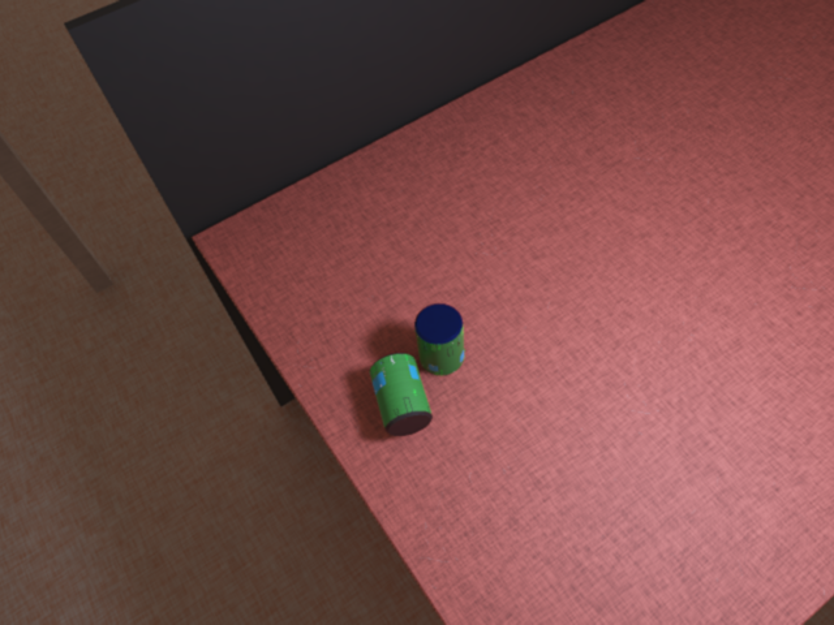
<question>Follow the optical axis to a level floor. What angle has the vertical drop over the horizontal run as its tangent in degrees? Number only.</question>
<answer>57</answer>
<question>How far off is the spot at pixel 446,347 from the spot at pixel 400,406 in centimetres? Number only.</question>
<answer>11</answer>
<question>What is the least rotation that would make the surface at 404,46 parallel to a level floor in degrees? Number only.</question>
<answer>90</answer>
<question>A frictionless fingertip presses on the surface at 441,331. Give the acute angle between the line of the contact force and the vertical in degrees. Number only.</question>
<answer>0</answer>
